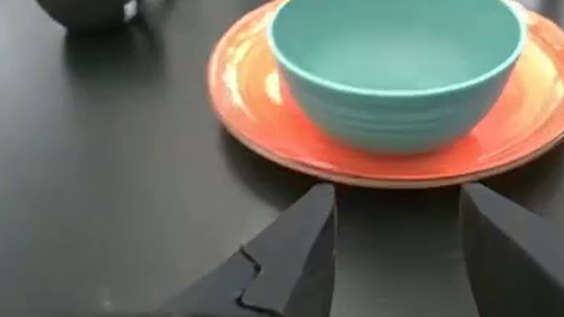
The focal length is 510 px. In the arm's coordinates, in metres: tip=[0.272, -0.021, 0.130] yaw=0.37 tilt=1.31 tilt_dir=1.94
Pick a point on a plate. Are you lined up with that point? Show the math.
Plate: at (539, 93)
Going straight down, the gripper lands: below the image
Offset right in the image ≈ 0.111 m
Offset up in the image ≈ 0.214 m
Image right, in the arm's axes = (cos(yaw), sin(yaw)) = (cos(0.37), sin(0.37)) = (0.932, 0.362)
Image up, in the arm's axes = (-sin(yaw), cos(yaw)) = (-0.362, 0.932)
Move = offset right * image right + offset up * image up = 0.111 * (0.932, 0.362) + 0.214 * (-0.362, 0.932) = (0.026, 0.240) m
Goal = tip + move = (0.272, -0.021) + (0.026, 0.240) = (0.298, 0.219) m
Length of the move = sqrt(0.026^2 + 0.240^2) = 0.241 m
Lined up (within 0.02 m)? 0.241 >= 0.02, so no
